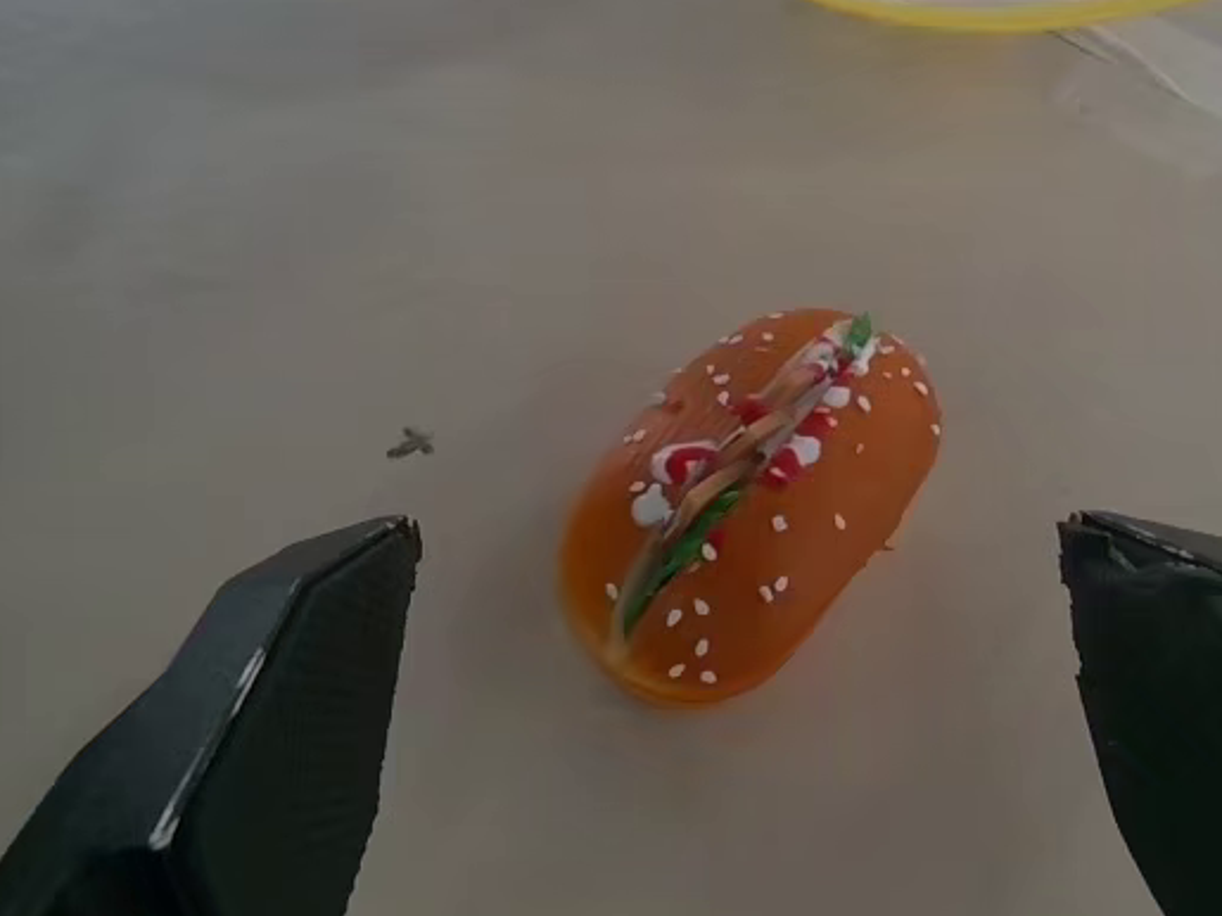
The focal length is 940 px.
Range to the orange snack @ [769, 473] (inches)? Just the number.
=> 5.4
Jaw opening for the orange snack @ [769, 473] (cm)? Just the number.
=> 4.3
